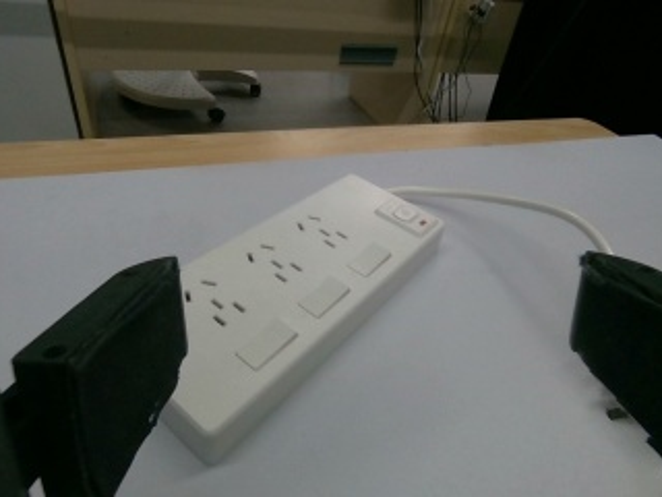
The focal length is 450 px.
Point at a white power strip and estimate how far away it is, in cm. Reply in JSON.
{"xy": [284, 290], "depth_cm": 24.3}
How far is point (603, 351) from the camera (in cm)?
8.5
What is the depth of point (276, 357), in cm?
20.9
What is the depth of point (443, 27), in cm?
150.7
